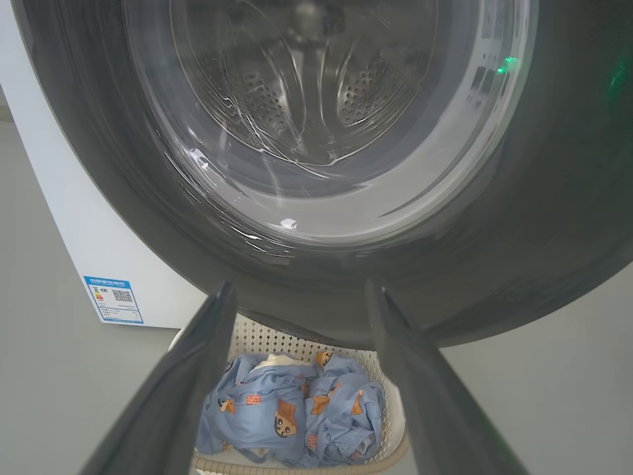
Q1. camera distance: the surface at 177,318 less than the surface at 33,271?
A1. yes

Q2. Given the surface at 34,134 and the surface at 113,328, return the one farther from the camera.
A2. The surface at 113,328, by depth.

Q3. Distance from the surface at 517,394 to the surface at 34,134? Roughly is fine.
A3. Looks like 31 in.

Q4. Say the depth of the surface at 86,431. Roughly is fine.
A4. I'd estimate 17 in.

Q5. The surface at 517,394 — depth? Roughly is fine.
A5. Close to 22 in.

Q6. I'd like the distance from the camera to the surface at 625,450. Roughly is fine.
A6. Maybe 20 in.

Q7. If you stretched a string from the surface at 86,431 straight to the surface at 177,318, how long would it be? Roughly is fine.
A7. 7 in or so.

